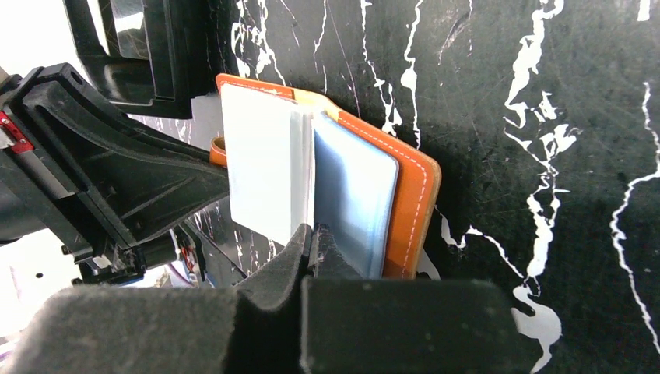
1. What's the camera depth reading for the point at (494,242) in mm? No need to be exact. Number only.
111
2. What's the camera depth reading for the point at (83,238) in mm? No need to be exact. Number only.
182
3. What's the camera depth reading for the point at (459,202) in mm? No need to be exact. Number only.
118
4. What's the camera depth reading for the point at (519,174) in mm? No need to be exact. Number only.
99
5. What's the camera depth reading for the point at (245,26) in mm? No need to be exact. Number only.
209
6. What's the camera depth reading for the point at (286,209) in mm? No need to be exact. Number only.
187
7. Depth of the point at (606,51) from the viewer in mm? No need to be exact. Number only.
77
